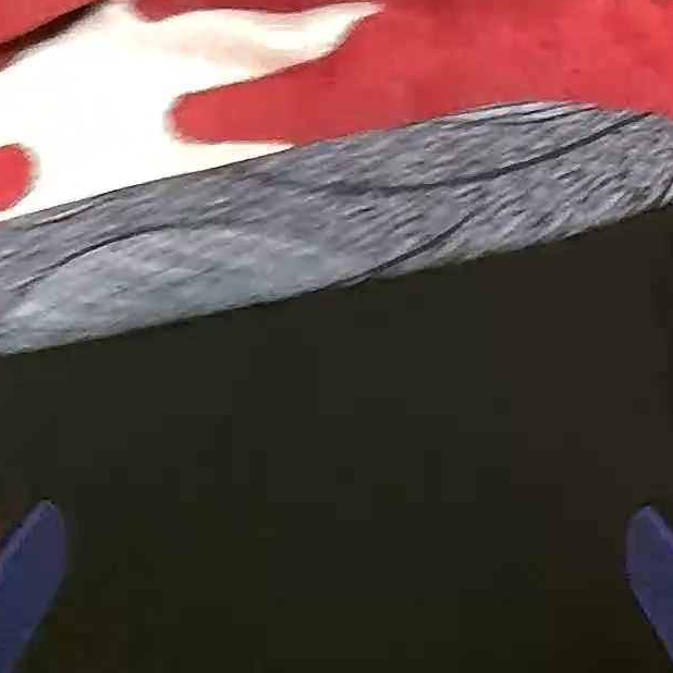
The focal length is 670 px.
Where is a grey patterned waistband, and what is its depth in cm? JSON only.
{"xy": [527, 172], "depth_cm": 16.7}
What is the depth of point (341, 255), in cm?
15.8
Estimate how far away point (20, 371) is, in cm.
15.0
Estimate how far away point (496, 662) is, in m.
0.133
